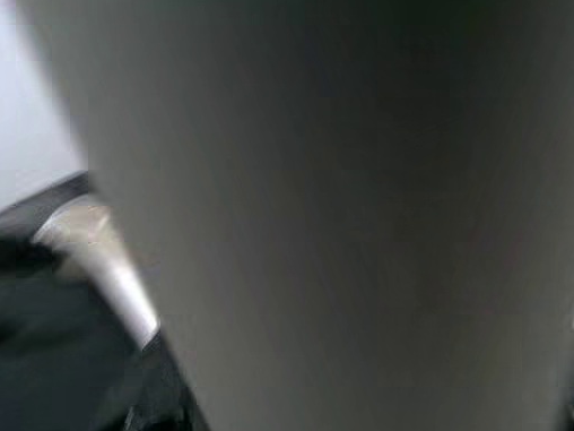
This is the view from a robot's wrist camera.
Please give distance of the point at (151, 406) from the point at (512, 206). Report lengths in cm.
5.5 cm
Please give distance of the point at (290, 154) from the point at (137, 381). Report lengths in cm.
4.3 cm
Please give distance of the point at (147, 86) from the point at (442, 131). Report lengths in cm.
3.4 cm
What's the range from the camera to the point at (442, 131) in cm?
5.0 cm
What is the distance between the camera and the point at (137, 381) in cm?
6.9 cm
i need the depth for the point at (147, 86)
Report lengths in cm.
5.4 cm
